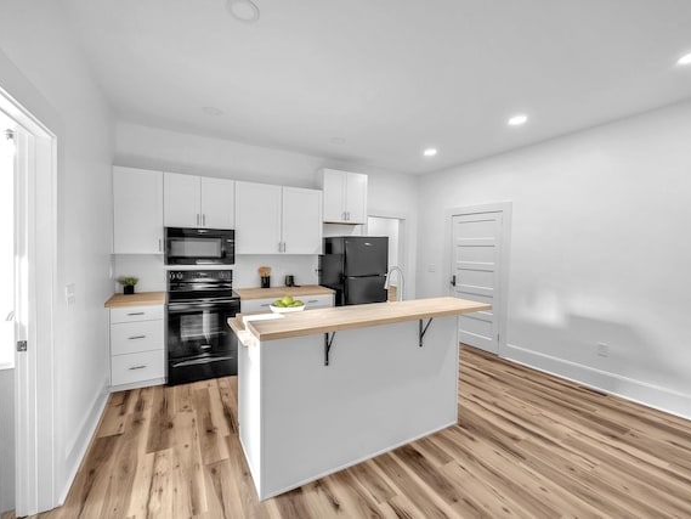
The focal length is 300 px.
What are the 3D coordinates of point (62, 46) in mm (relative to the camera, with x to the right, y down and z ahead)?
(-1664, -1247, 1686)

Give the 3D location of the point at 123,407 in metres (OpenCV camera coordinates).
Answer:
(-1.98, 1.32, 2.57)

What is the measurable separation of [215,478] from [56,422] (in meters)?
0.93

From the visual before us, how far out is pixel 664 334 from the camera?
2818 mm

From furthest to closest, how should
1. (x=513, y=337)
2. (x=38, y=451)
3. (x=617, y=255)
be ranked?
(x=513, y=337)
(x=617, y=255)
(x=38, y=451)

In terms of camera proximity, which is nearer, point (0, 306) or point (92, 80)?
point (0, 306)

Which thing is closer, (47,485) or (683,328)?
(47,485)

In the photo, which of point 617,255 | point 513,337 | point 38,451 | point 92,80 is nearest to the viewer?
point 38,451

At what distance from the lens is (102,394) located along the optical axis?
260 cm

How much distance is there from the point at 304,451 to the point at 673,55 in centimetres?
354

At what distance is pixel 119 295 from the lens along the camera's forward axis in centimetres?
310

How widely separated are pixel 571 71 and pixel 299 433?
3147 mm

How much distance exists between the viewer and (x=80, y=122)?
2032mm

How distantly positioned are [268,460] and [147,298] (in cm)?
221

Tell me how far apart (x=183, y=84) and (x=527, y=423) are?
4057 millimetres

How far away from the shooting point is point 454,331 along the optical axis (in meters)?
2.47

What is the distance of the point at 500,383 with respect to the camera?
3.31 meters

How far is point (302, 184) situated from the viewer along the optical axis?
4.33 m

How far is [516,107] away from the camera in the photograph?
2815 millimetres

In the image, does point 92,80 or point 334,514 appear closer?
point 334,514

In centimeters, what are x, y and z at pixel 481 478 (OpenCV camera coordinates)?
(86, 138, 189)

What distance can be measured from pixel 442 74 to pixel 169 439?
3448 mm

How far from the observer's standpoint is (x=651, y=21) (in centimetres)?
175
